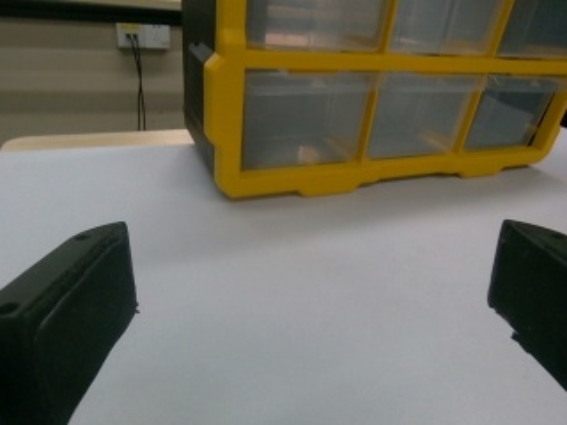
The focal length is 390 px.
**Question:** Any case in view? Yes or no?
**Answer:** Yes

